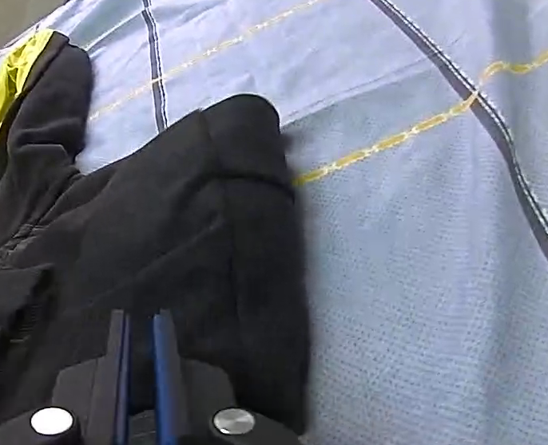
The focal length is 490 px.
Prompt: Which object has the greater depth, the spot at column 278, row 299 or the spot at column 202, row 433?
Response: spot at column 278, row 299

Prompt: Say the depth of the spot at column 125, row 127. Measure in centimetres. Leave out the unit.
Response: 31.5

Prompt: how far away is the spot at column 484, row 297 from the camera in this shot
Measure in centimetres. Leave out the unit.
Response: 15.6

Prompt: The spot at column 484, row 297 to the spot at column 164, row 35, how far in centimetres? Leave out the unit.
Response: 32.7

